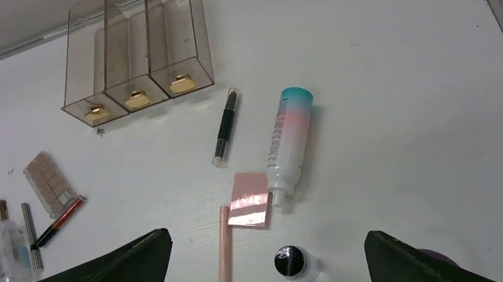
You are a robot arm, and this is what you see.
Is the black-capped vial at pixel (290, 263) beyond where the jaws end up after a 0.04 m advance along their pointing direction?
Yep.
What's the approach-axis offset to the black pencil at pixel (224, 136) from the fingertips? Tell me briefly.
Still 0.287 m.
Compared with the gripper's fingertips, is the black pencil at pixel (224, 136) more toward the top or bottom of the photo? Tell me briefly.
The black pencil at pixel (224, 136) is nearer the top of the photo than the gripper's fingertips.
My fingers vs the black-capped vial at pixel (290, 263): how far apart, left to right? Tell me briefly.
0.023 m right, approximately.
